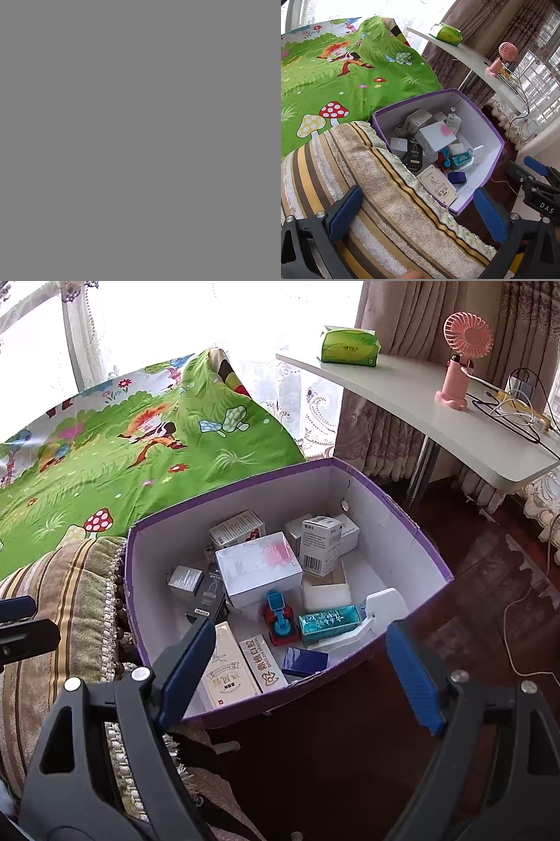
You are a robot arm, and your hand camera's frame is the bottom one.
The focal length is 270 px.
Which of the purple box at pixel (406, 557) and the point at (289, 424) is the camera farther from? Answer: the point at (289, 424)
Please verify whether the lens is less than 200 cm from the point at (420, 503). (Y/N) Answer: Y
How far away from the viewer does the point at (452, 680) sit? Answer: 6.4 cm
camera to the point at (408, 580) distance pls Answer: 30.6 cm
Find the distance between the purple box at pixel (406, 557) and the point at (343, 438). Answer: 83.8 cm
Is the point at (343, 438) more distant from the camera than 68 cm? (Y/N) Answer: Y
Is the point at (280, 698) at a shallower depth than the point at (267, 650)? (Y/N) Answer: Y
